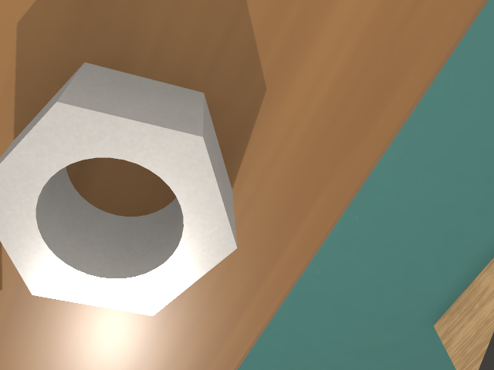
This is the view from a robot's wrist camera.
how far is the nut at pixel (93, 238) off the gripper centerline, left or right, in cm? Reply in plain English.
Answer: The left/right displacement of the nut at pixel (93, 238) relative to the tool tip is 2.6 centimetres left.
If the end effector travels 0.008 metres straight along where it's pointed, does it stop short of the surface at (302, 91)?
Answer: yes
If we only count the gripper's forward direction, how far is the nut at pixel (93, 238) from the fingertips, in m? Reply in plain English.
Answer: Along the gripper's pointing direction, the nut at pixel (93, 238) lies ahead of the fingertips by 0.007 metres.
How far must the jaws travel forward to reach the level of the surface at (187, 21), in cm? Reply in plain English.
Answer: Looking down the gripper's axis, the fingertips are behind the surface at (187, 21) by 2.0 centimetres.
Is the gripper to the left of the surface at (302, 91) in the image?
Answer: yes
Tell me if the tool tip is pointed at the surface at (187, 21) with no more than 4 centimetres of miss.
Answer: no
